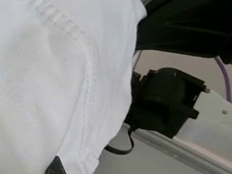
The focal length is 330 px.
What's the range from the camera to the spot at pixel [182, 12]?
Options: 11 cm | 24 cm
24 cm
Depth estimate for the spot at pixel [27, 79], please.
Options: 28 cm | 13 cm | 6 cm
13 cm
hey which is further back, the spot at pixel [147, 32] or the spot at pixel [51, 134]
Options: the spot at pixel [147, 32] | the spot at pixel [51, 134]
the spot at pixel [147, 32]
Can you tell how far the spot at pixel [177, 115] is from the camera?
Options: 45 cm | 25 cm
45 cm
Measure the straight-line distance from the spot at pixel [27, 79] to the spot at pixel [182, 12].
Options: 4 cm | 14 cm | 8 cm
14 cm
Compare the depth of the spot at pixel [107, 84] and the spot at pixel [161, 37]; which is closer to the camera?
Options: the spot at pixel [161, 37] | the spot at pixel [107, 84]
the spot at pixel [107, 84]
